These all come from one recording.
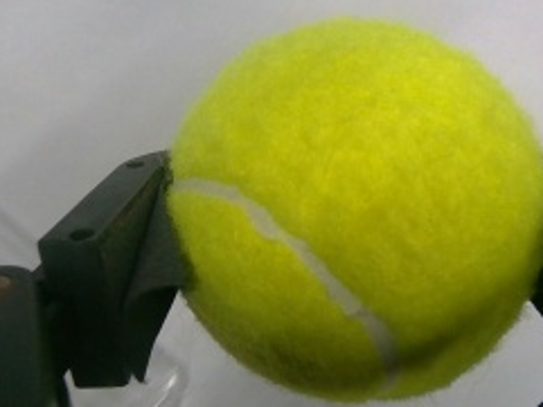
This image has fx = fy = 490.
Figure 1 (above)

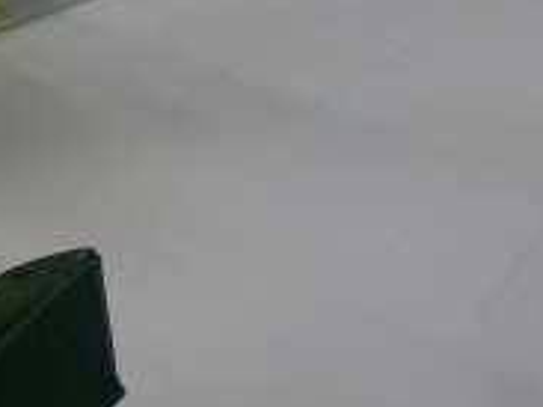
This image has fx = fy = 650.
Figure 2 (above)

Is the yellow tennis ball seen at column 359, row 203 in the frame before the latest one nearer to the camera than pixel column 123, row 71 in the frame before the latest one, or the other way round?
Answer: The yellow tennis ball seen at column 359, row 203 in the frame before the latest one, it seems.
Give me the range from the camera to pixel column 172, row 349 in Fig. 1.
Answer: About 0.200m.
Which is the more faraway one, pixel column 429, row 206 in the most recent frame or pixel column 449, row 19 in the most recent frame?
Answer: My answer is pixel column 449, row 19 in the most recent frame.
